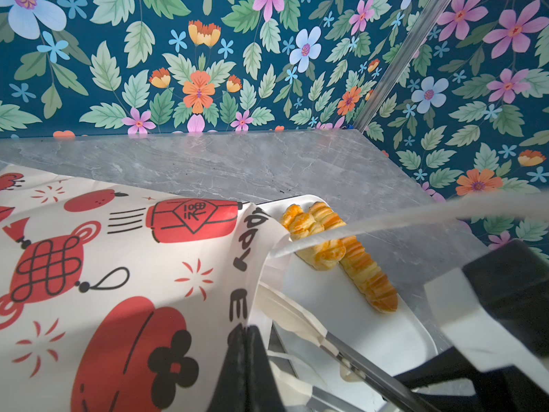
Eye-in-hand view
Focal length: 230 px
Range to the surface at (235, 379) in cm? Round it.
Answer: 7 cm
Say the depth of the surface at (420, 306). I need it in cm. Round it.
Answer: 42 cm
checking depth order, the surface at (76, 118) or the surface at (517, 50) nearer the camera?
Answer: the surface at (76, 118)
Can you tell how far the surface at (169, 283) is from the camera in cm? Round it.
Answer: 12 cm
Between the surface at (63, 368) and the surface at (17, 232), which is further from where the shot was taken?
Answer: the surface at (17, 232)
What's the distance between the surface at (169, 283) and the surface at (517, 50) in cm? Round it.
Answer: 82 cm
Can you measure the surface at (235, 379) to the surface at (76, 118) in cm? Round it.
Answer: 51 cm
